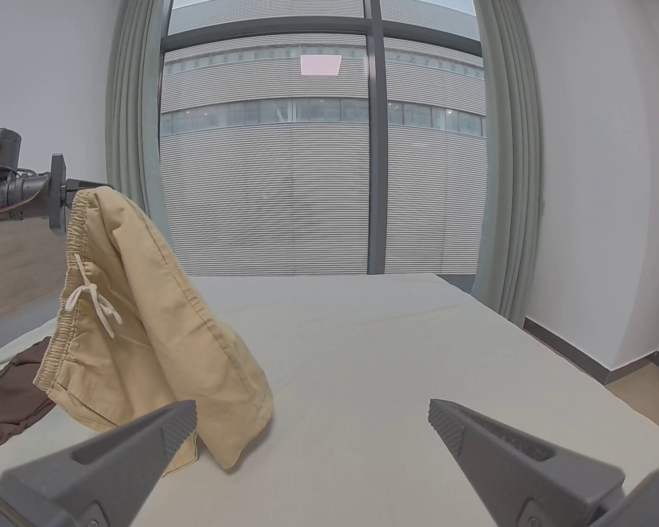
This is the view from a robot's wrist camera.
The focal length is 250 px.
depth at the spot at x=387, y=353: 66.1cm
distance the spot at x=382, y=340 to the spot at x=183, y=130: 164.2cm
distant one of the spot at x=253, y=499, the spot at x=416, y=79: the spot at x=416, y=79
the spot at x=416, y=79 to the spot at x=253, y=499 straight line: 195.4cm
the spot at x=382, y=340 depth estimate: 73.5cm
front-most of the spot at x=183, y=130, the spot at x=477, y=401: the spot at x=477, y=401
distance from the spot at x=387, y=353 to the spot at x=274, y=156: 129.1cm
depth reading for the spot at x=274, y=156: 144.8cm
